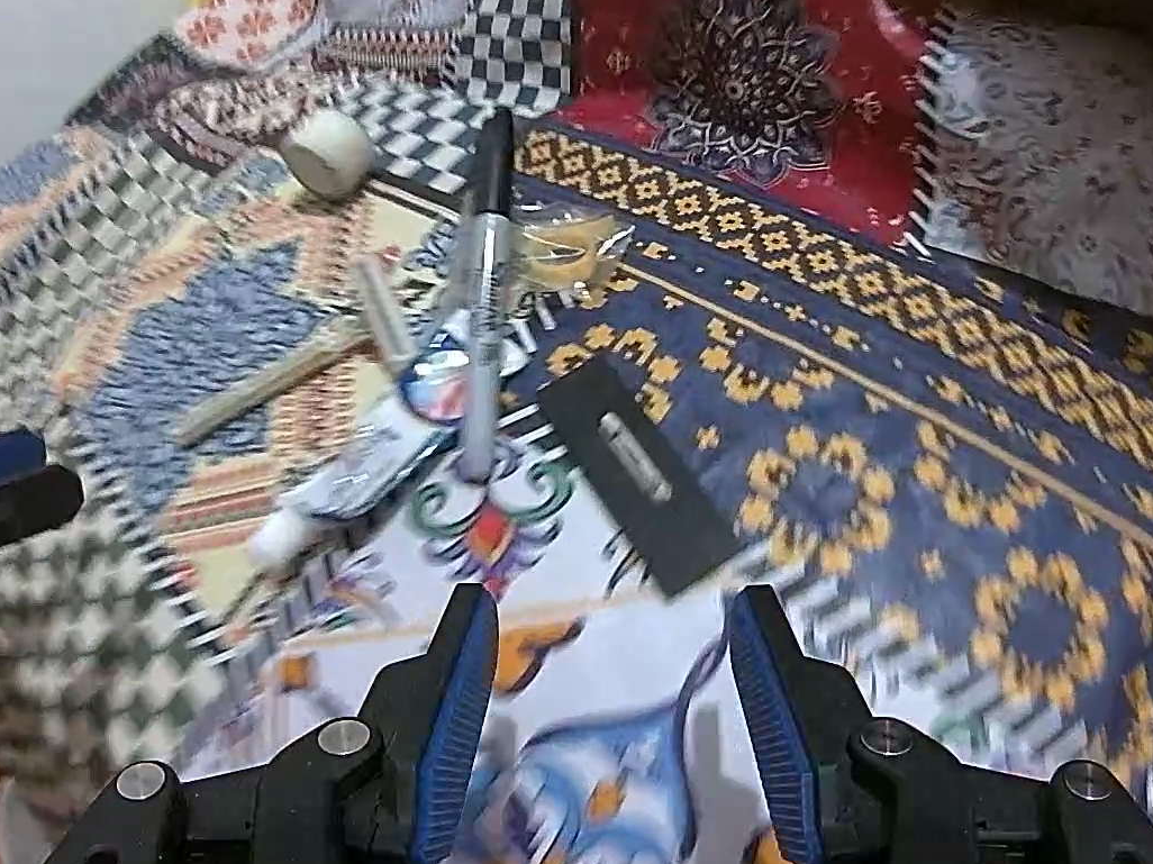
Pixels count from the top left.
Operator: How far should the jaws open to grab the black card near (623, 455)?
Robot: 2.5cm
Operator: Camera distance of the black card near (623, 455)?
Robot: 19.4cm
